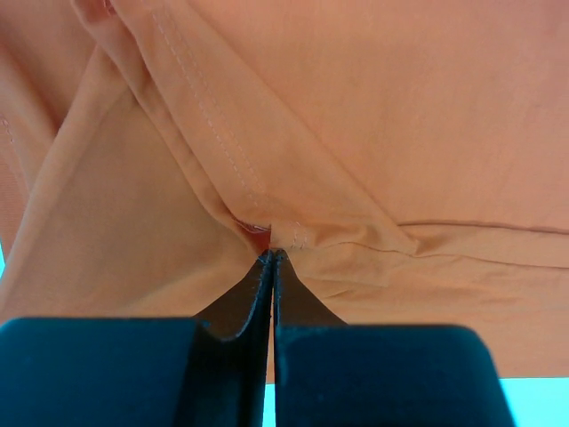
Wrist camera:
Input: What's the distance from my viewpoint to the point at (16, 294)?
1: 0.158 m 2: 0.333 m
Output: 1: 0.158 m
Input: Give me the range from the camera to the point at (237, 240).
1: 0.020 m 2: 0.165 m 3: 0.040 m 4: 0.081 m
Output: 2: 0.165 m
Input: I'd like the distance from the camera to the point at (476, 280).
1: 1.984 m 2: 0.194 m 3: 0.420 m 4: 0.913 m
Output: 2: 0.194 m
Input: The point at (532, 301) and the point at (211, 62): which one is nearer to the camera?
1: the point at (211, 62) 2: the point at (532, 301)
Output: 1: the point at (211, 62)
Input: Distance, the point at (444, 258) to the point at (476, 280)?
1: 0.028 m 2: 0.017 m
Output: 1: 0.028 m
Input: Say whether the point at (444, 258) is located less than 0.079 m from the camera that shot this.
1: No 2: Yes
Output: 1: No
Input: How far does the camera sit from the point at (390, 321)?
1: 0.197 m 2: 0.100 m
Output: 1: 0.197 m
